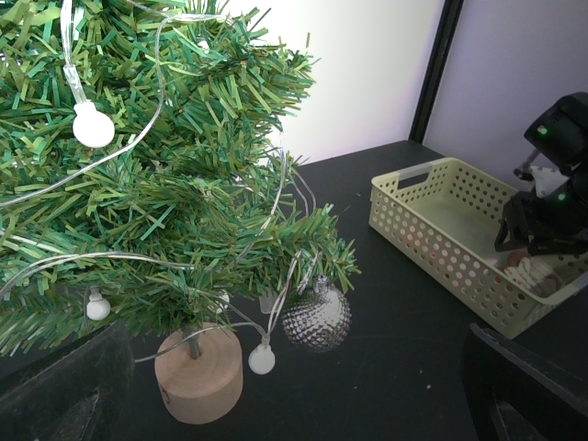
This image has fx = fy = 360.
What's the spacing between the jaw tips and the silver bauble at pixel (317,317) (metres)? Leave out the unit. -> 0.138
